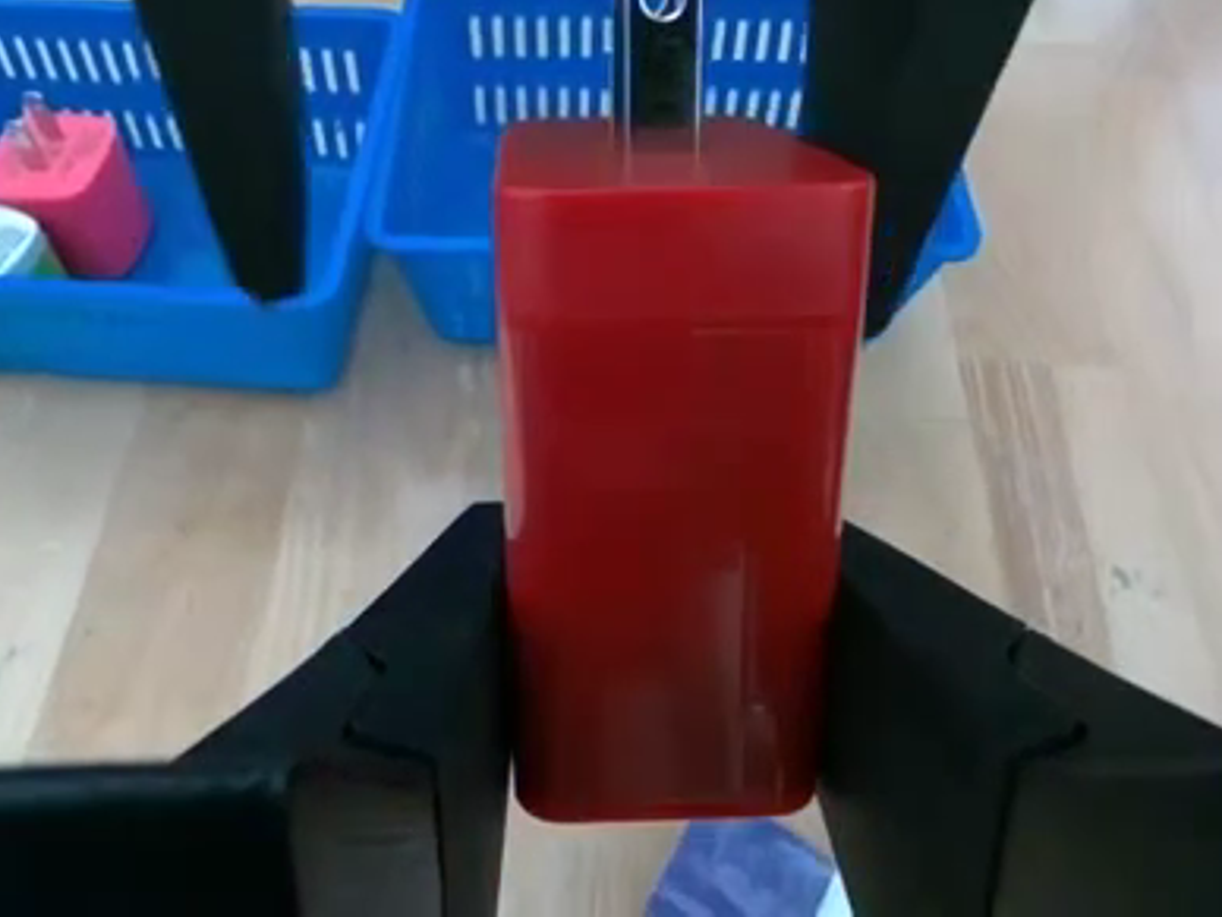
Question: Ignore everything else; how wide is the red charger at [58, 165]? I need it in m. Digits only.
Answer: 0.03

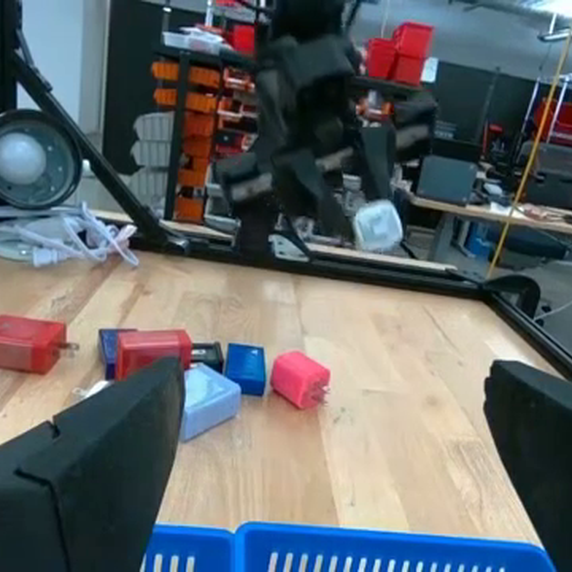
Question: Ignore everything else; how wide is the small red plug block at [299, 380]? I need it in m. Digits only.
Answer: 0.05

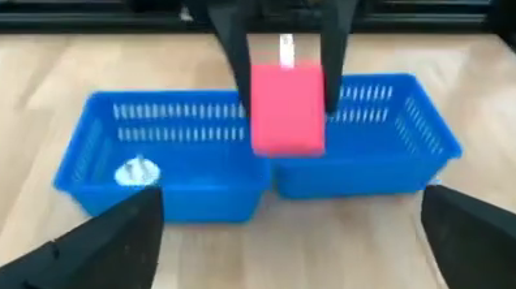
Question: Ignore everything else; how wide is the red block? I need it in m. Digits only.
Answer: 0.03

